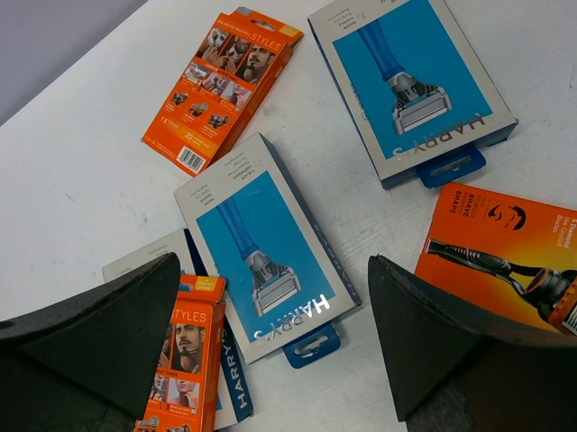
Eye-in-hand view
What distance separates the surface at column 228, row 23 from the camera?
39.4cm
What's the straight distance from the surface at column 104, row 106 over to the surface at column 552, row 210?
51.4cm
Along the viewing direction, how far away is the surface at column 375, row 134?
30.7cm
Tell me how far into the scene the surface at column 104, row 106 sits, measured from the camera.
47.4cm
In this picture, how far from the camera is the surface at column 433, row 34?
30.6cm
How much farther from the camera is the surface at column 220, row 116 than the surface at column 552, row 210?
11.6cm
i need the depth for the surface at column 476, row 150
28.7cm
